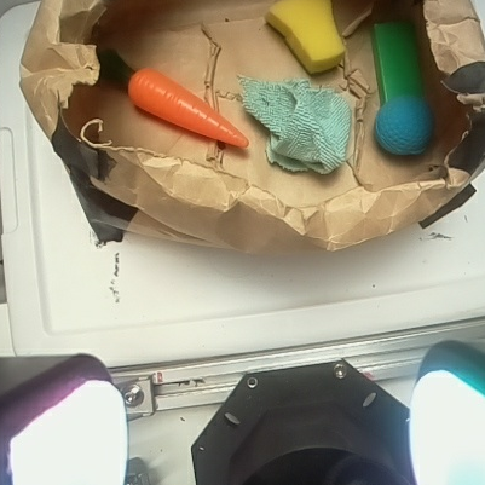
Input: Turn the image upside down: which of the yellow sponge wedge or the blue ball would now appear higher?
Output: the blue ball
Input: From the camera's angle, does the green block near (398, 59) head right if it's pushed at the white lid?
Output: no
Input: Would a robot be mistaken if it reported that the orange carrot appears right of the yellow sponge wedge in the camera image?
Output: yes
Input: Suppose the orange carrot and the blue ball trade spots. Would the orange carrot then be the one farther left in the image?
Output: no
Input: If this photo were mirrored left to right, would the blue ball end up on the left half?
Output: yes
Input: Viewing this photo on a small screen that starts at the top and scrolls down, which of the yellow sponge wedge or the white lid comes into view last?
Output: the white lid
